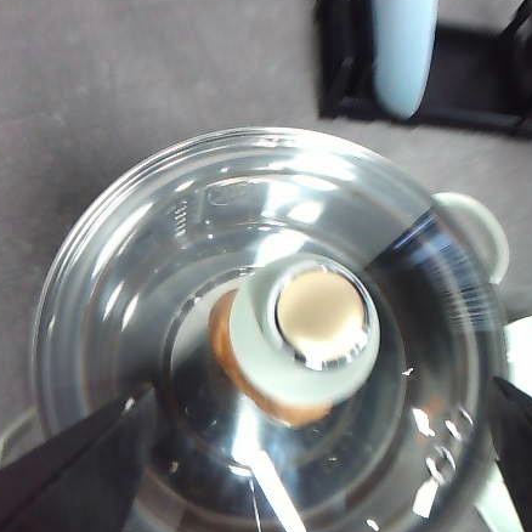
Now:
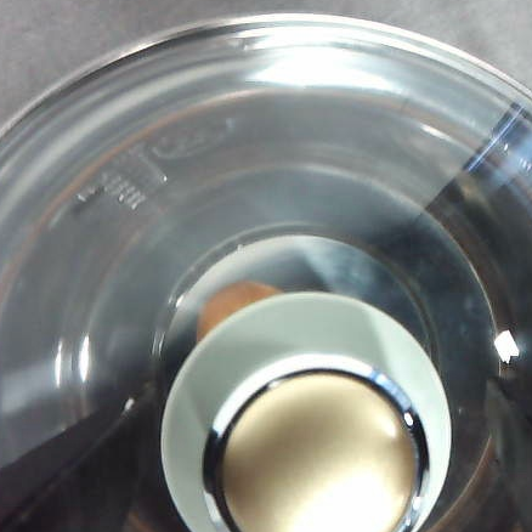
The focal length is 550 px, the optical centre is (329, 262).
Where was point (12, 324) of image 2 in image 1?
[110, 280]
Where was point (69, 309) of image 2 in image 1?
[133, 286]
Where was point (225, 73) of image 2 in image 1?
[263, 155]
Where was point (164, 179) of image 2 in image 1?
[207, 215]
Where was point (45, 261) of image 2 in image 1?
[136, 246]
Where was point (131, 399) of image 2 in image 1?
on the gripper
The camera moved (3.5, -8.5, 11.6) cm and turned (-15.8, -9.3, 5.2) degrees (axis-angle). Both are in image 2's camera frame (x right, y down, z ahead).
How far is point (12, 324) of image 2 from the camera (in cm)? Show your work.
Same point in image 1: (110, 280)
Lens distortion: small
Corrected for the turn = (110, 280) rotated by (15.8, 9.3, -5.2) degrees = (200, 144)
Shift in x = 200 - 12 = 188 px
Pixels from centre = 200 - 329 = -129 px
Depth = (focal length · move right - pixels from centre · move ahead) / shift = (550 · 3.5 - (-129) · 11.6) / 188 = (1925 - (-1496.4)) / 188 = 3421.4 / 188 = 18.2 cm
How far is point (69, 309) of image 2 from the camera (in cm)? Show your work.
Same point in image 1: (133, 286)
Lens distortion: small
Corrected for the turn = (133, 286) rotated by (15.8, 9.3, -5.2) degrees = (222, 148)
Shift in y = 148 - 309 = -161 px
Pixels from centre = 148 - 262 = -114 px
Depth = (focal length · move down - pixels from centre · move ahead) / shift = (550 · (-8.5) - (-114) · 11.6) / (-161) = (-4675 - (-1322.4)) / (-161) = -3352.6 / (-161) = 20.8 cm
